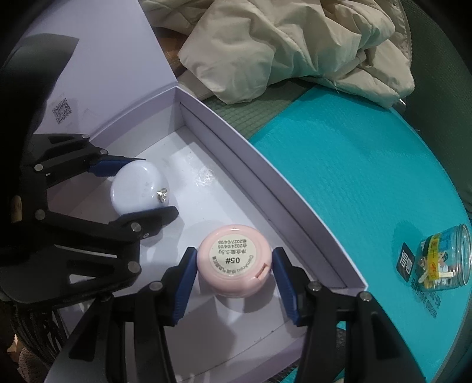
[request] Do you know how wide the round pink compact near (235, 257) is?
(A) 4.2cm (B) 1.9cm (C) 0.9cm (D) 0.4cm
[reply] (A) 4.2cm
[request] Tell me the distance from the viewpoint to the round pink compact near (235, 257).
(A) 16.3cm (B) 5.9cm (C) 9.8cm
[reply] (C) 9.8cm
